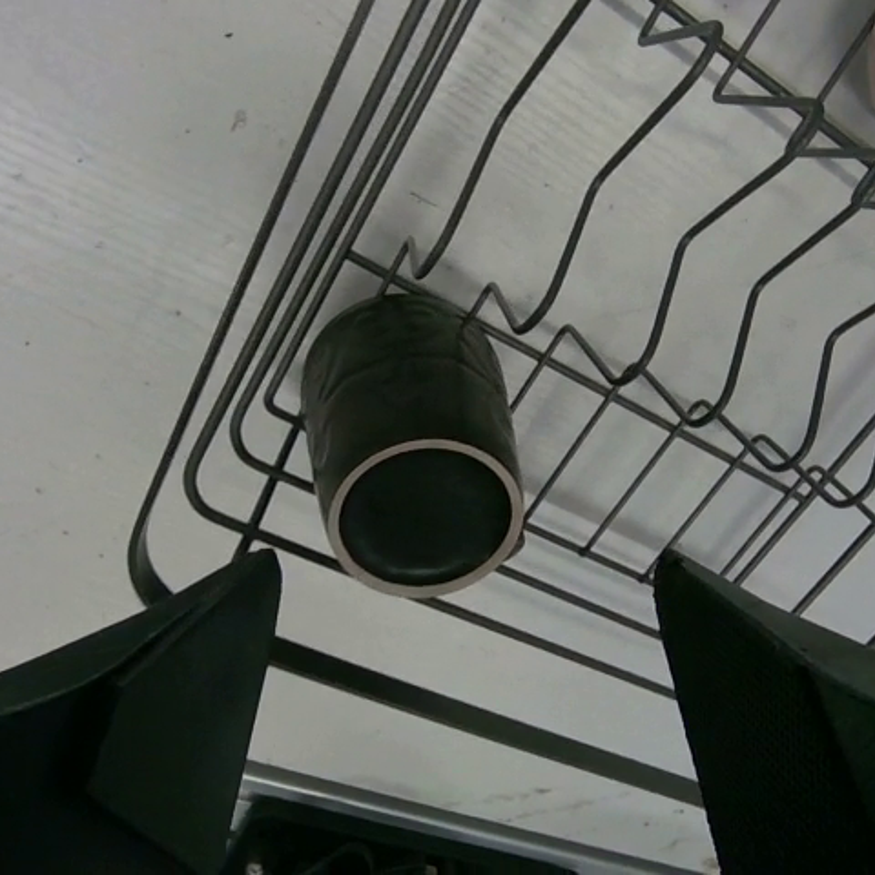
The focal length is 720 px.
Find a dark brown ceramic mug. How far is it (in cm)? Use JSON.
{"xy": [405, 405], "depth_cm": 18.0}
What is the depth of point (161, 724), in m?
0.092
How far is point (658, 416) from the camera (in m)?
0.288
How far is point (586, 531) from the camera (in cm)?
31.3
